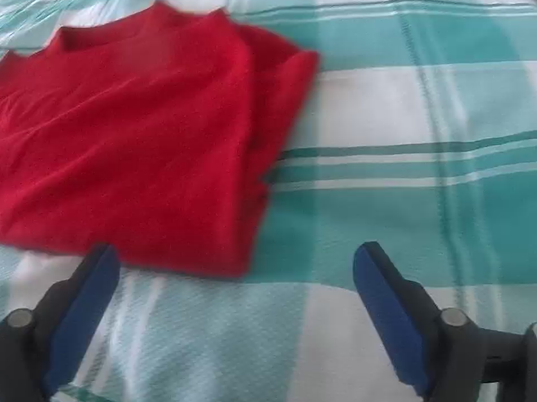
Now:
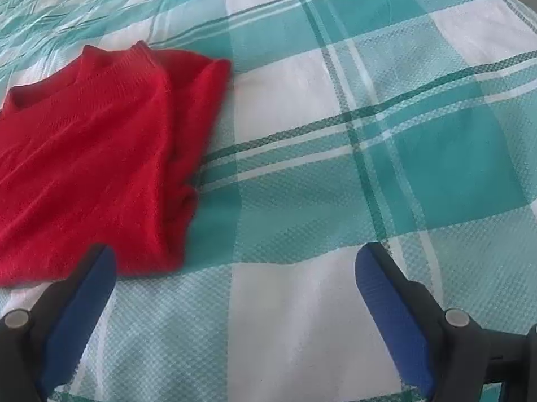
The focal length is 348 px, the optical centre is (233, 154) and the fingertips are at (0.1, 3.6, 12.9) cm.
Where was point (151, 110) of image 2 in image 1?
[228, 87]
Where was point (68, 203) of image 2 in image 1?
[118, 172]
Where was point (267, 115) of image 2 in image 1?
[354, 124]
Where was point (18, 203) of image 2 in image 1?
[55, 157]
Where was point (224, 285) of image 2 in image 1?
[297, 306]
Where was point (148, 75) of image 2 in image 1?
[226, 47]
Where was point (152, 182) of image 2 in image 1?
[228, 171]
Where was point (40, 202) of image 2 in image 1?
[84, 162]
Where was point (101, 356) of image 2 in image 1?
[136, 358]
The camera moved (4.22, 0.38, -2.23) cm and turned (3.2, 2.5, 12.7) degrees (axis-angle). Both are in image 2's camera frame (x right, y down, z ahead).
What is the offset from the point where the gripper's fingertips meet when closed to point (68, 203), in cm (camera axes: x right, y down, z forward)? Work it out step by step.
In image 1: (118, 172)
Lens distortion: too large to triangulate
Depth ≈ 22.1 cm
Right of the camera ≈ -11.5 cm
Down from the camera ≈ 3.4 cm
From the fingertips = (right, down, depth) - fingertips = (-11.5, 3.4, 22.1) - (0.1, 3.6, 12.9) = (-11.6, -0.2, 9.2) cm
Between the fingers? no
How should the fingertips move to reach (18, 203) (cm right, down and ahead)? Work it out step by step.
In image 1: (55, 157)
Lens distortion: too large to triangulate
Depth ≈ 23.7 cm
Right of the camera ≈ -17.2 cm
Down from the camera ≈ 3.9 cm
From the fingertips = (right, down, depth) - fingertips = (-17.2, 3.9, 23.7) - (0.1, 3.6, 12.9) = (-17.3, 0.3, 10.8) cm
Between the fingers? no
